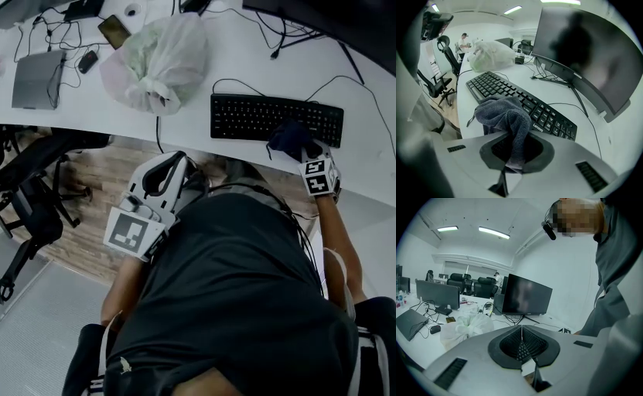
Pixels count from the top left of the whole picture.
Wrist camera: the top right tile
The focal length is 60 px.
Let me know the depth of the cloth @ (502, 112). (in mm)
~108 millimeters

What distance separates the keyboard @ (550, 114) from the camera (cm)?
~14.5 centimeters

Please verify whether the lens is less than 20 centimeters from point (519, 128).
yes

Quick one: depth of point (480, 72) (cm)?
~29.5 centimeters

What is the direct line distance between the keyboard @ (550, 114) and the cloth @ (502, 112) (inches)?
~5.0 inches

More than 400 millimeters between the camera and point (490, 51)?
no

